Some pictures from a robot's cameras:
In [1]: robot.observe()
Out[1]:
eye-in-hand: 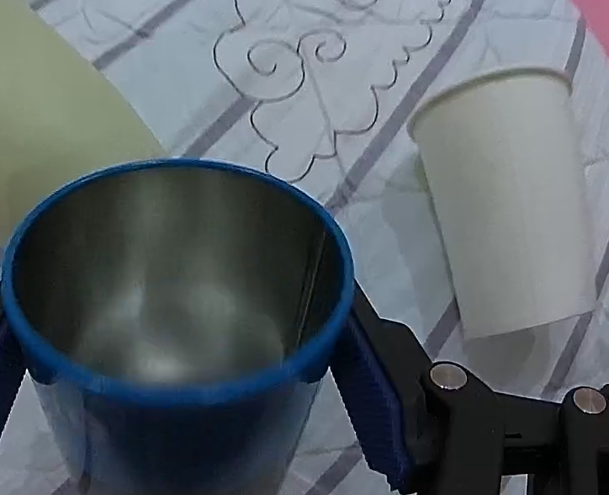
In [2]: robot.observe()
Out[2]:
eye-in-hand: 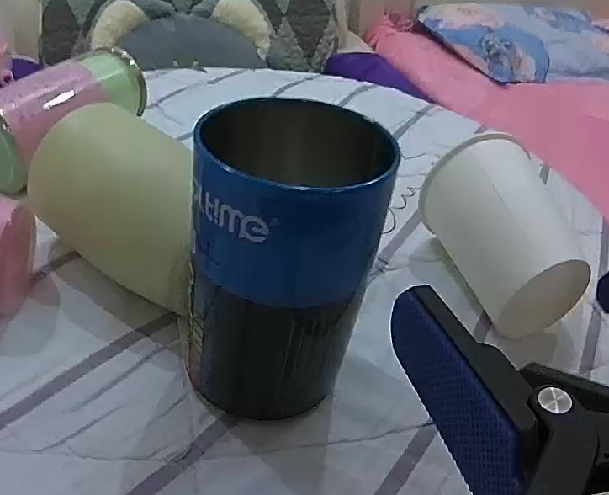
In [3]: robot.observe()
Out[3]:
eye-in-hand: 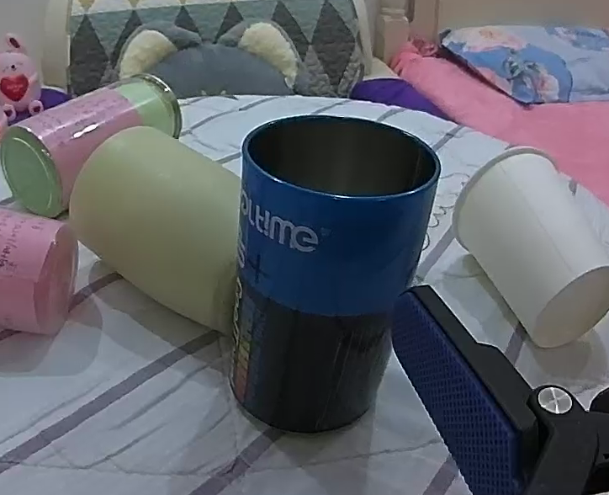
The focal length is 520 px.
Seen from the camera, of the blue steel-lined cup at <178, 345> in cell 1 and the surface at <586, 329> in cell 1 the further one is the surface at <586, 329> in cell 1.
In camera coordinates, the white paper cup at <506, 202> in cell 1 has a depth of 16.8 centimetres.
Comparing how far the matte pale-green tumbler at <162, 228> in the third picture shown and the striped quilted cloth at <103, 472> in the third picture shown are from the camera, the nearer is the striped quilted cloth.
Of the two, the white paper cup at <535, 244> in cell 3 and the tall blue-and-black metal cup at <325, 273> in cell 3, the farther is the white paper cup.
